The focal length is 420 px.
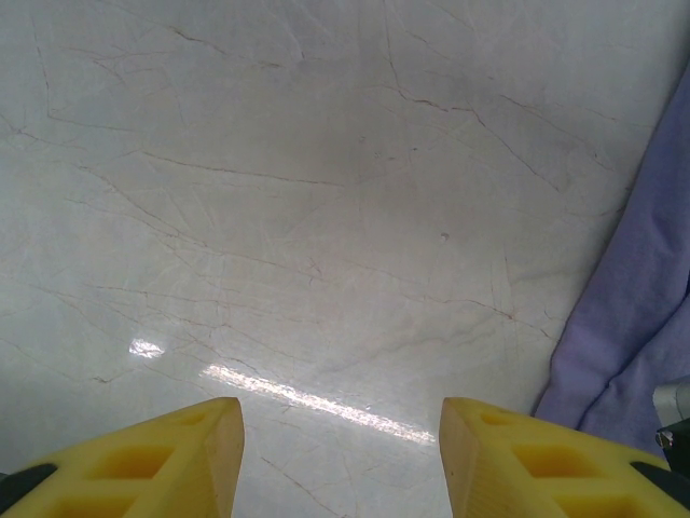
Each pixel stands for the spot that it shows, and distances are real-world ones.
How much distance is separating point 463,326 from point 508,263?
0.038 metres

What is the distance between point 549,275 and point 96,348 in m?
0.219

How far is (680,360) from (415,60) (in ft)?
0.668

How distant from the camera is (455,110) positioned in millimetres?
197

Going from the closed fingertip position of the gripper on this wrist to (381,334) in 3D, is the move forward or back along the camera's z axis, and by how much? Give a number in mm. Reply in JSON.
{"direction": "forward", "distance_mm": 112}

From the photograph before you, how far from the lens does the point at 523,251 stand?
20.9 centimetres

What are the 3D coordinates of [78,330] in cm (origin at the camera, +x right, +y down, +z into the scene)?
(-11.6, 3.1, 18.7)

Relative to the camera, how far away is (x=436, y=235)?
203mm

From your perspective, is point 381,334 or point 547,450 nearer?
point 547,450

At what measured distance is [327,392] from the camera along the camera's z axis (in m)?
0.205

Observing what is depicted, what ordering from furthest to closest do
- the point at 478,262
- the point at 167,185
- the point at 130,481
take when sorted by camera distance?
the point at 478,262 > the point at 167,185 > the point at 130,481

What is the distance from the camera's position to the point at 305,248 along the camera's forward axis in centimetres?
19.6

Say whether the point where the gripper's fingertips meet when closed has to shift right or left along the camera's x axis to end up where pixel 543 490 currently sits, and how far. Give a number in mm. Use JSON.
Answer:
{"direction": "right", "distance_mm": 27}

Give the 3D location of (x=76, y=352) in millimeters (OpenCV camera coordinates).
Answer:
(-118, 41, 188)

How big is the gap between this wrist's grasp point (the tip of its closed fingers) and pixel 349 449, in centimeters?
13.1

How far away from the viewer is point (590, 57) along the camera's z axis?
0.664ft

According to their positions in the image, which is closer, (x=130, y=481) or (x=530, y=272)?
(x=130, y=481)

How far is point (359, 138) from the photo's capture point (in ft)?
0.633

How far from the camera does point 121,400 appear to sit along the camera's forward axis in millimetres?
193

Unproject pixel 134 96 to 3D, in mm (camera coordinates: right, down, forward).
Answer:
(-87, -70, 179)

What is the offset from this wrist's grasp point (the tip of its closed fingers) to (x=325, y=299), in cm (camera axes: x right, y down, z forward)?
(-0.7, -1.7, 10.7)

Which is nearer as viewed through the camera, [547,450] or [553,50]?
[547,450]

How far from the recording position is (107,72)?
177 mm

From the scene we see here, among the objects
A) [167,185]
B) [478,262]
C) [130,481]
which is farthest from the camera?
[478,262]

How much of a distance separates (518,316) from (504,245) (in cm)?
3.7

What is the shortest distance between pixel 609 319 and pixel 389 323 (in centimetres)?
11.6

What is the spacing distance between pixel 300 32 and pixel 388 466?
0.690 ft
